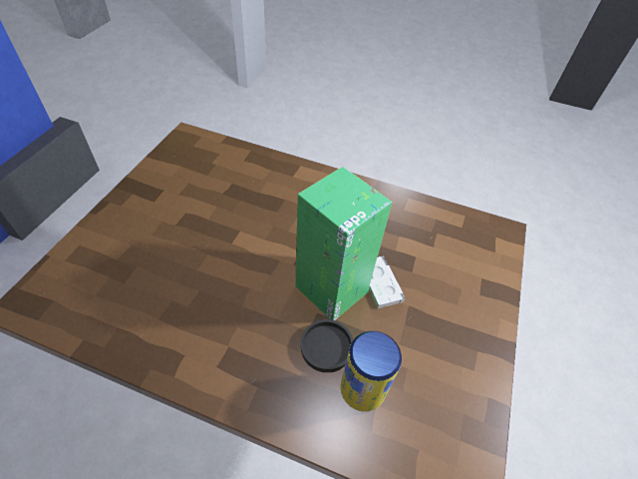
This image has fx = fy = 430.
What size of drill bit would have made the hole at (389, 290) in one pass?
~20 mm
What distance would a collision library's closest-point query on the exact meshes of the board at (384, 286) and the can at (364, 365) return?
~107 mm
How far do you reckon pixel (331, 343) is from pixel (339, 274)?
~134 mm
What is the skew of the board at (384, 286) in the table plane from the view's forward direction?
~22°
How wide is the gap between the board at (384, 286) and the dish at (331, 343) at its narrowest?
~72 mm
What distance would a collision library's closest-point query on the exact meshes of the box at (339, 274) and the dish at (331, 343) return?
~5 mm
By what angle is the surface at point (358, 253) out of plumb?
~0°
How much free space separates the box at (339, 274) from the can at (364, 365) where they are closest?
~83 mm
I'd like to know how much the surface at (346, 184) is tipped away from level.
~0°
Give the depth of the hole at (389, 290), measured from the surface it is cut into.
~3 mm
